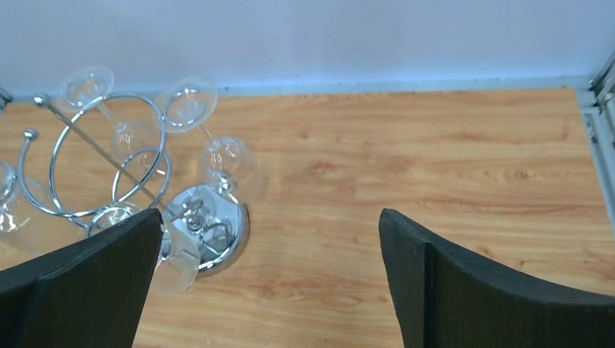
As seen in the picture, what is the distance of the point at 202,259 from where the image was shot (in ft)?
1.70

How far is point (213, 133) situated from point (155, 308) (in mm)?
297

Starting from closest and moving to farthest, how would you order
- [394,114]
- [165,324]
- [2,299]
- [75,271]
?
1. [2,299]
2. [75,271]
3. [165,324]
4. [394,114]

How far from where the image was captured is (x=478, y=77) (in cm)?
62.7

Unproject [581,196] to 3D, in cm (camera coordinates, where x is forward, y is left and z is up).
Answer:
(49.5, -34.4, -2.8)

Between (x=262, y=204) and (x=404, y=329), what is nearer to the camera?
(x=404, y=329)

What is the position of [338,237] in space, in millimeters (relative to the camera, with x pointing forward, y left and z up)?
(522, -42, -87)

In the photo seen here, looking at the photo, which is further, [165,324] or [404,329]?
[165,324]

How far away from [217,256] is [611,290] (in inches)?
18.39

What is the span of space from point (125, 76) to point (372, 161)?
51.7 cm

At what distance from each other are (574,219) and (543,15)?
272 millimetres

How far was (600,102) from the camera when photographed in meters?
0.58

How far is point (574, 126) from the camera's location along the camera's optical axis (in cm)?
54.4

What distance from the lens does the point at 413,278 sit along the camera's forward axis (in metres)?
0.11

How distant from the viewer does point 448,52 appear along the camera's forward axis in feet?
1.95

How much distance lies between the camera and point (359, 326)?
1.516 ft

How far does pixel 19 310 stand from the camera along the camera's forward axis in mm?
67
